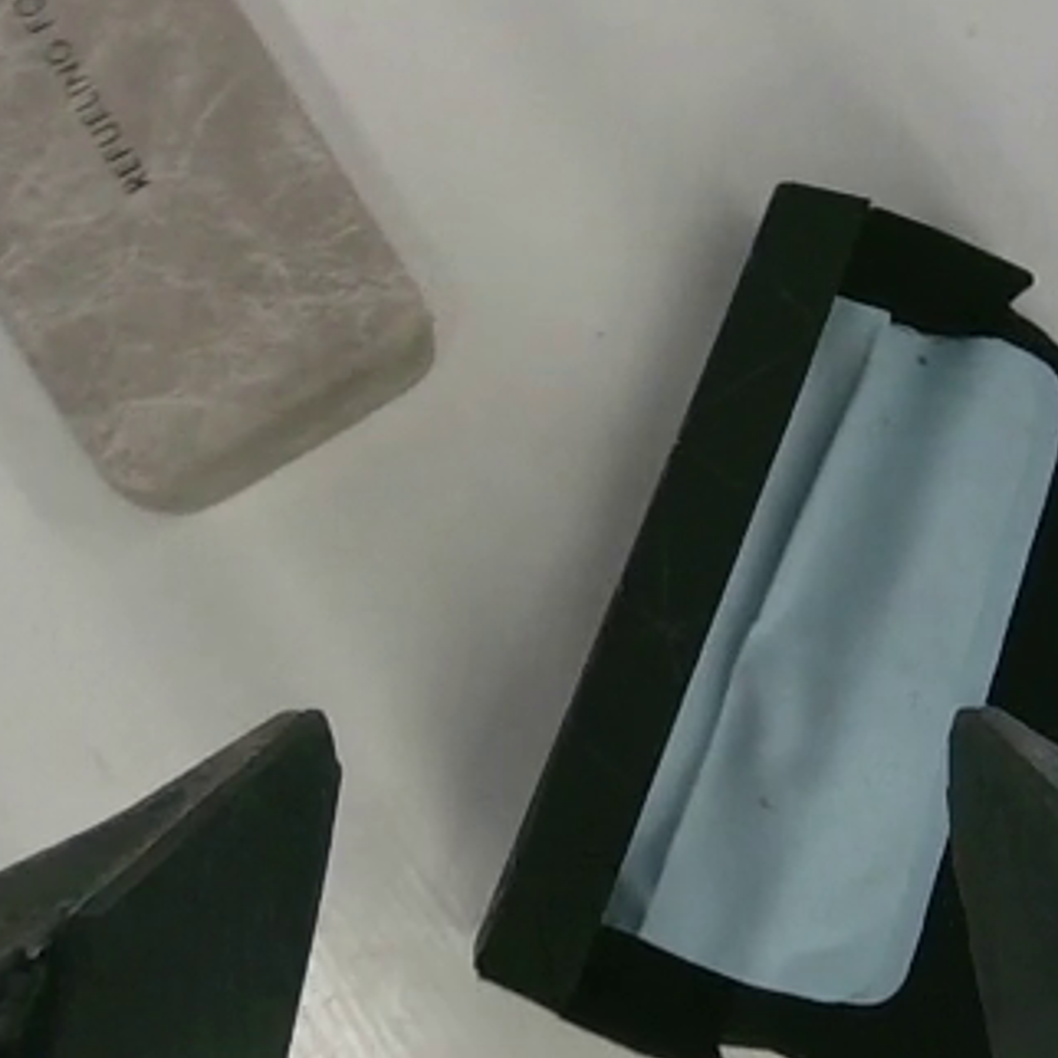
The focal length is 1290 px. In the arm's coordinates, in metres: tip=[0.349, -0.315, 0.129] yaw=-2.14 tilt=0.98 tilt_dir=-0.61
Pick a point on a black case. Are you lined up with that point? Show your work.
Black case: pixel (662, 639)
Going straight down, the gripper lands at: (611, 720)
Error right in the picture: about 0.009 m
Error up in the picture: about 0.015 m
Picture right, in the arm's axes = (cos(yaw), sin(yaw)) = (cos(-2.14), sin(-2.14)) = (-0.539, -0.842)
Picture up, in the arm's axes = (-sin(yaw), cos(yaw)) = (0.842, -0.539)
Move = error right * picture right + error up * picture up = 0.009 * (-0.539, -0.842) + 0.015 * (0.842, -0.539) = (0.008, -0.016) m
New position = tip + move = (0.349, -0.315) + (0.008, -0.016) = (0.357, -0.331) m
Distance to move = sqrt(0.008^2 + (-0.016)^2) = 0.018 m
Lined up (within 0.02 m)? 0.018 < 0.02, so yes
